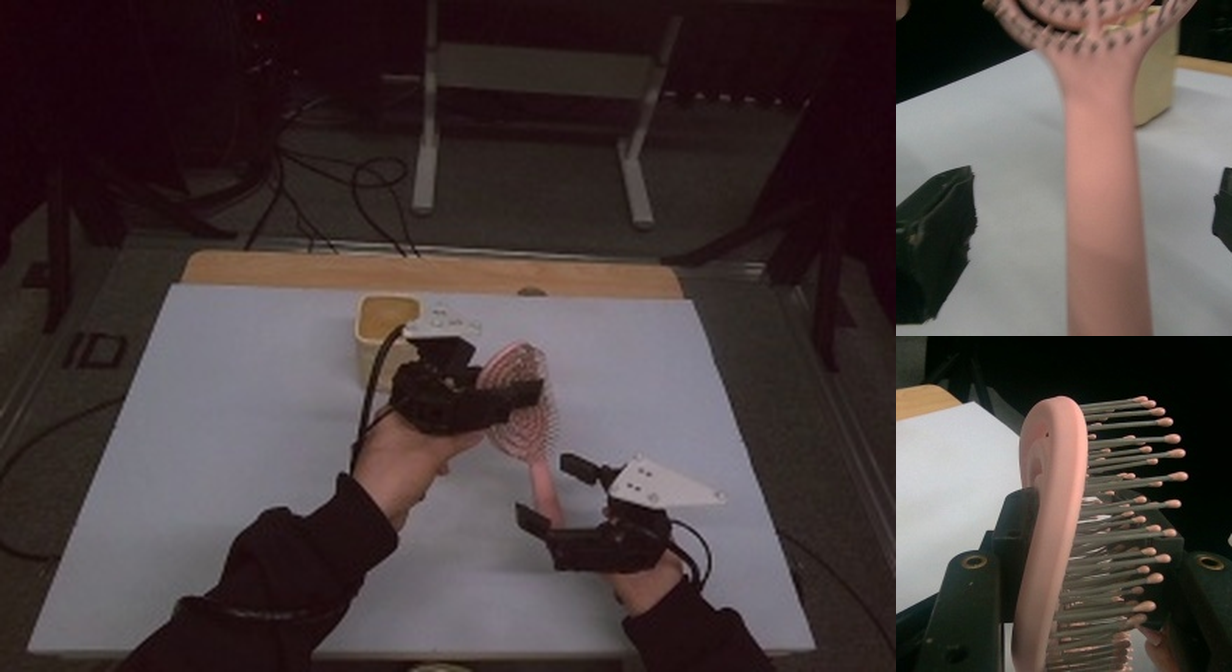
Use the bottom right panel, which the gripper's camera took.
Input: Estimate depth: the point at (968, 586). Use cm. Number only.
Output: 6.3
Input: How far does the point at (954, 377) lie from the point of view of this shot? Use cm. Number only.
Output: 141.4
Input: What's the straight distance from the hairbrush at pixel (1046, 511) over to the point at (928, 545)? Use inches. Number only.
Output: 11.5
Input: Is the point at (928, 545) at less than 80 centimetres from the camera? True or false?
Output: true
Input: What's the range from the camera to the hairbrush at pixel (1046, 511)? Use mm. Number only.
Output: 64
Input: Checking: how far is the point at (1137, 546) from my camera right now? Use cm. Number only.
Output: 8.3
